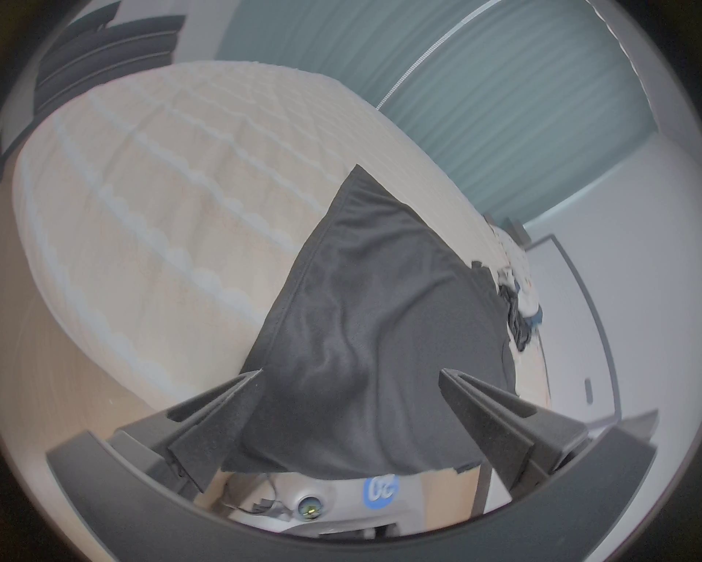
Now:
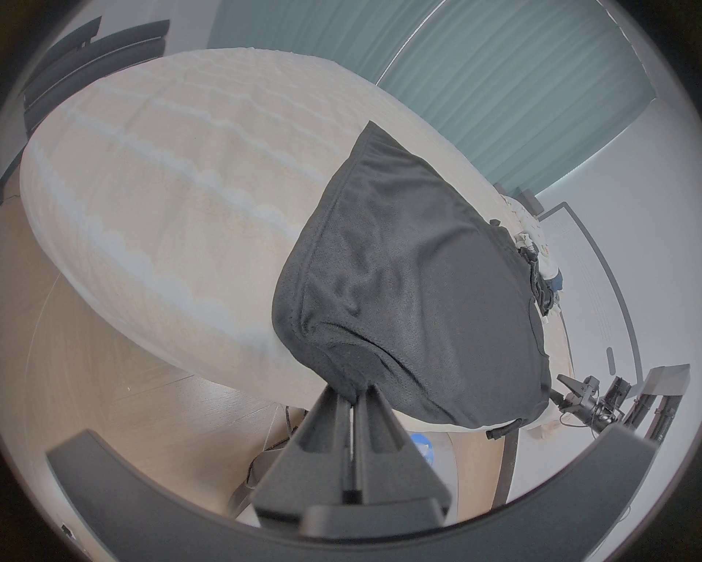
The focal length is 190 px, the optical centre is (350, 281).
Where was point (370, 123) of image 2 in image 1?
[356, 167]
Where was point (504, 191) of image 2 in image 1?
[494, 220]
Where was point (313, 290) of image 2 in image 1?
[272, 379]
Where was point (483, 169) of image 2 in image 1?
[474, 198]
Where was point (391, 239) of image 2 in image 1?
[354, 314]
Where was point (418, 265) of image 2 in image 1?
[380, 338]
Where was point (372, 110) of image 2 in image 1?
[365, 144]
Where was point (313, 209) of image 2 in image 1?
[279, 288]
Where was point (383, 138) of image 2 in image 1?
[368, 184]
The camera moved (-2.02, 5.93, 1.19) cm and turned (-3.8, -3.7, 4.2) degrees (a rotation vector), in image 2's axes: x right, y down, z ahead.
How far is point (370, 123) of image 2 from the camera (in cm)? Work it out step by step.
Same point in image 1: (356, 167)
Lens distortion: too large to triangulate
Estimated depth ≈ 29.9 cm
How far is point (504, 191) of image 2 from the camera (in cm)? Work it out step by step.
Same point in image 1: (494, 220)
Lens distortion: too large to triangulate
Estimated depth ≈ 138.0 cm
